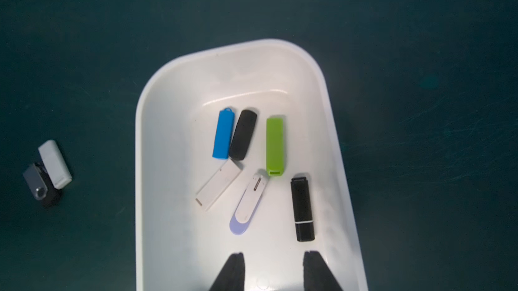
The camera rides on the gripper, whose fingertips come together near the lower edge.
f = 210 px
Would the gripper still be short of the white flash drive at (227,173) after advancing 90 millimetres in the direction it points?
Yes.
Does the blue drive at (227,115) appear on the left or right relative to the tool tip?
Hmm, left.
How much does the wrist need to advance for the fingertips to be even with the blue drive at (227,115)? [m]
Around 0.167 metres forward.
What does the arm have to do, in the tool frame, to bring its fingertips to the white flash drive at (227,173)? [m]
Move the gripper 0.047 metres left, 0.035 metres down and 0.133 metres forward.
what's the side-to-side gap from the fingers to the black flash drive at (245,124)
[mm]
28 millimetres left or so.
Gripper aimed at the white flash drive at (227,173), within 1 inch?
No.
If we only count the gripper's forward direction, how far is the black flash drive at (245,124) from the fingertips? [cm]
16.1 centimetres or so.
